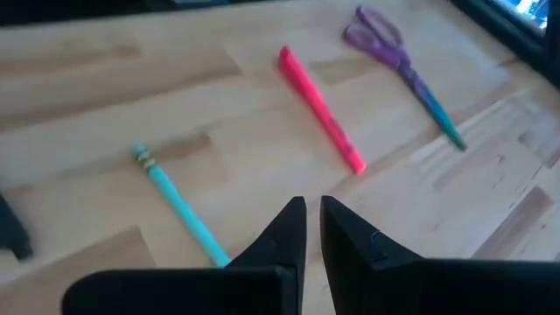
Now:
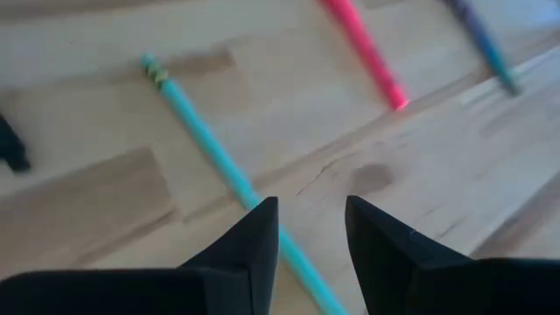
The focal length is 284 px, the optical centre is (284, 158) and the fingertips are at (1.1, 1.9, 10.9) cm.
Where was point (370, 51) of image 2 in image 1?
[331, 122]
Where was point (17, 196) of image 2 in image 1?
[20, 281]
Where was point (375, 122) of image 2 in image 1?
[337, 187]
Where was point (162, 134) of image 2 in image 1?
[148, 214]
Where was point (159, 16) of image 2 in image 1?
[148, 109]
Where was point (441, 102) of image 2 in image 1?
[396, 162]
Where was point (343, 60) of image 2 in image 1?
[307, 133]
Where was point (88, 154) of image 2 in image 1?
[84, 237]
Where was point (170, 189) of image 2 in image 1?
[155, 263]
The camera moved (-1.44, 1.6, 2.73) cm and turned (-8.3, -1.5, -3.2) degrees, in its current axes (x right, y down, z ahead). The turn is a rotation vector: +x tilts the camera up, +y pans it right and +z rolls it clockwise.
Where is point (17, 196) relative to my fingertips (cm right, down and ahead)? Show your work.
Match in image 1: (20, 281)
Lens distortion: small
Corrected for the turn = (20, 281) rotated by (8.3, 1.5, 3.2) degrees = (40, 219)
Shift in x = 40 − 17 = 23 px
Pixels from centre = 40 − 284 = -244 px
Depth = (focal length × move right − pixels from centre × move ahead) ÷ shift = (284 × (-1.44) − (-244) × 2.73) ÷ 23 = (-408.96 − (-666.12)) ÷ 23 = 257.16 ÷ 23 = 11.2 cm
Right of the camera = (x − centre x) × depth ÷ focal length = (17 − 284) × 11.2 ÷ 284 = -10.5 cm
Down from the camera = (y − centre y) × depth ÷ focal length = (196 − 158) × 11.2 ÷ 284 = 1.5 cm
From the fingertips = (right, down, depth) − fingertips = (-10.5, 1.5, 11.2) − (1.1, 1.9, 10.9) = (-11.6, -0.4, 0.3) cm
Between the fingers? no
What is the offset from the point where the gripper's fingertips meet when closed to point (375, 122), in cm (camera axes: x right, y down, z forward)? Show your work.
Match in image 1: (337, 187)
Lens distortion: small
Corrected for the turn = (337, 187) rotated by (8.3, 1.5, 3.2) degrees = (344, 149)
Shift in x = 344 − 375 = -31 px
Pixels from centre = 344 − 284 = 60 px
Depth = (focal length × move right − pixels from centre × move ahead) ÷ shift = (284 × (-1.44) − 60 × 2.73) ÷ (-31) = (-408.96 − 163.8) ÷ (-31) = -572.76 ÷ (-31) = 18.5 cm
Right of the camera = (x − centre x) × depth ÷ focal length = (375 − 284) × 18.5 ÷ 284 = 5.9 cm
Down from the camera = (y − centre y) × depth ÷ focal length = (122 − 158) × 18.5 ÷ 284 = -2.3 cm
From the fingertips = (right, down, depth) − fingertips = (5.9, -2.3, 18.5) − (1.1, 1.9, 10.9) = (4.8, -4.2, 7.6) cm
Between the fingers? no
